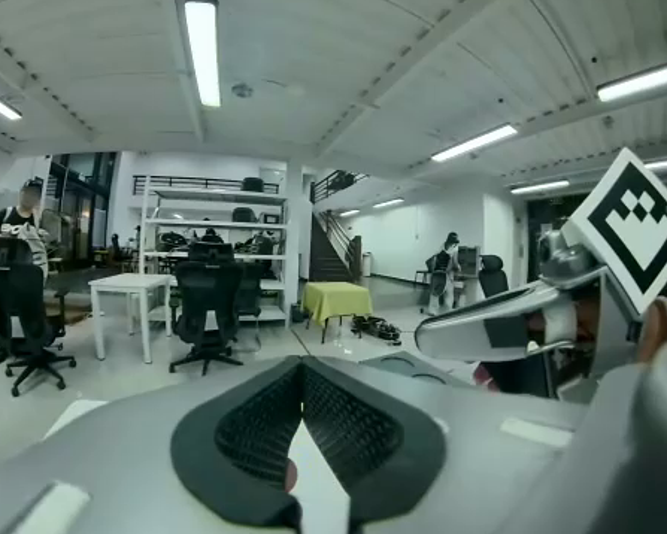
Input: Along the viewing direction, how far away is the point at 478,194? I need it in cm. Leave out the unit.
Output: 431.8
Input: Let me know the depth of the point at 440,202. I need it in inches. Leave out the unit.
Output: 199.5
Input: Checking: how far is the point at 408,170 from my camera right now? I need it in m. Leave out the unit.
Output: 4.427
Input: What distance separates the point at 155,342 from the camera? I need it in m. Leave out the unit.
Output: 2.058
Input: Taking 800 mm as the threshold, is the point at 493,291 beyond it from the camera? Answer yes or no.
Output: yes
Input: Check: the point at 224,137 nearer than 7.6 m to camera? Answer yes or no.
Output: yes
